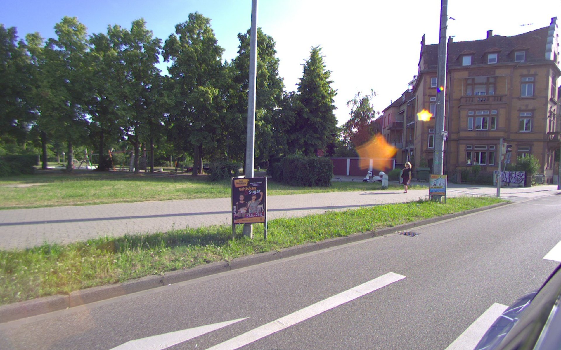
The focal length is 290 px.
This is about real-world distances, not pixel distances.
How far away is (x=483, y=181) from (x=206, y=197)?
2842cm

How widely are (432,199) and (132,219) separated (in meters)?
11.5

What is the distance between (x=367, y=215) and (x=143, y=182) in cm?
1355

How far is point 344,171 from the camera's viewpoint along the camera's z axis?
126ft

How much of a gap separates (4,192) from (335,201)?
12.1 meters

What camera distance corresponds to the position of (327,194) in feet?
44.6

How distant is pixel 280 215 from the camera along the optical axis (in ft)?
23.3

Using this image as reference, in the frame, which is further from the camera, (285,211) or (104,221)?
(285,211)

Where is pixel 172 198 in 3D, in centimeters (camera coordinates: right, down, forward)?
(-366, 91, 1017)

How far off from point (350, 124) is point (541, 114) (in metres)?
25.4

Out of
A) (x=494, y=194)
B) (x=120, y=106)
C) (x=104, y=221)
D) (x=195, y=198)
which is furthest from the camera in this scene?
(x=120, y=106)

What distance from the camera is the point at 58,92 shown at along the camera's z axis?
20.1 m

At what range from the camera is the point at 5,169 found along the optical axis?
1811 centimetres

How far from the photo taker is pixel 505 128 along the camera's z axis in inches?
1214

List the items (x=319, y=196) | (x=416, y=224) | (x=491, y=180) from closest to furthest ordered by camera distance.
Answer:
1. (x=416, y=224)
2. (x=319, y=196)
3. (x=491, y=180)

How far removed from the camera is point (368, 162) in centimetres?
3728

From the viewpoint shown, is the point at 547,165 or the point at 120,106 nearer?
the point at 120,106

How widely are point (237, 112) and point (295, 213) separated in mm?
16385

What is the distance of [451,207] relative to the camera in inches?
429

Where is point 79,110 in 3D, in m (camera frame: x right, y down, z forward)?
(-14.75, -4.41, 21.66)

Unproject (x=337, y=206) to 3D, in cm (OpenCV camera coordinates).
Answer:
(211, 116, 998)

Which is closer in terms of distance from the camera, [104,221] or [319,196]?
[104,221]

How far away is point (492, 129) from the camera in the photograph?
103 feet
